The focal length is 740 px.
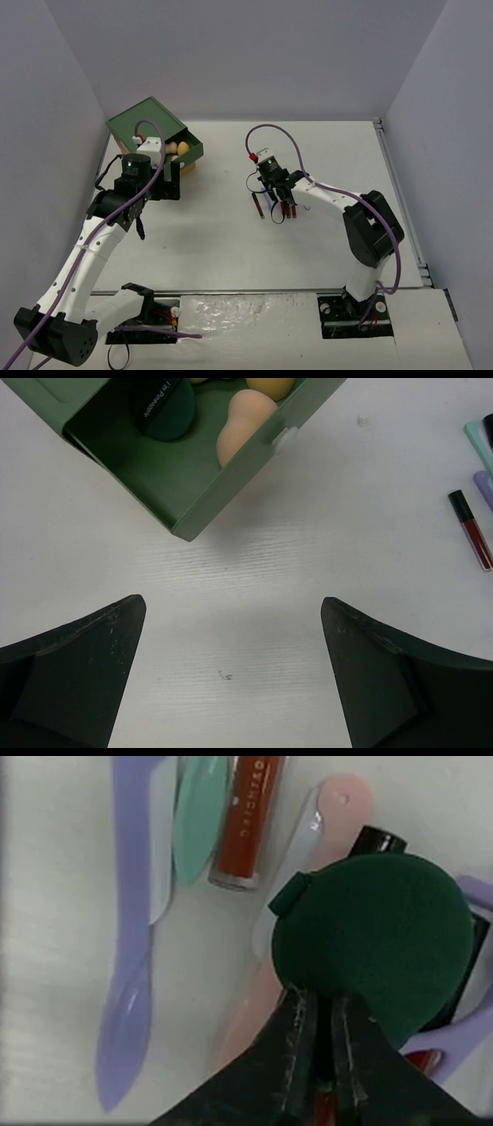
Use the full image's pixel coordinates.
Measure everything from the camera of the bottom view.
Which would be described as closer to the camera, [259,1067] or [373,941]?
[259,1067]

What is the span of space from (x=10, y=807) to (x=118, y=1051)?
0.067 metres

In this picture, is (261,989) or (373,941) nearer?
(373,941)

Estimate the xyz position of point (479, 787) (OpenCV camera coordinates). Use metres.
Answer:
(0.066, -0.044, 0.200)

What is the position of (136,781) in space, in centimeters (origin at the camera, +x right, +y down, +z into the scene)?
(-2.6, -3.9, 17.9)

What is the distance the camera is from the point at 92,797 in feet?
0.593

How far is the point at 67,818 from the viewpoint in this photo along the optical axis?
0.593 ft

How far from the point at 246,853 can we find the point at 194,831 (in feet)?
0.046

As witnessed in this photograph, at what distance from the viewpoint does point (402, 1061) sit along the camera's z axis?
0.331ft

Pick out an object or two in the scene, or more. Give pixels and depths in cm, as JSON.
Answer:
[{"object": "puff", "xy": [367, 935], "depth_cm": 15.1}]

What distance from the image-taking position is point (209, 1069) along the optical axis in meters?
0.204

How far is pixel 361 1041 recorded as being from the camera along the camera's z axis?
0.110m

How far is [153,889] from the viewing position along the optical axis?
18.7cm

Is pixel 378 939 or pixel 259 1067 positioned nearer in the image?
pixel 259 1067

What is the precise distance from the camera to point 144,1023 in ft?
0.643

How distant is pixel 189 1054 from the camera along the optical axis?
0.662ft

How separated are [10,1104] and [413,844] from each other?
0.415ft
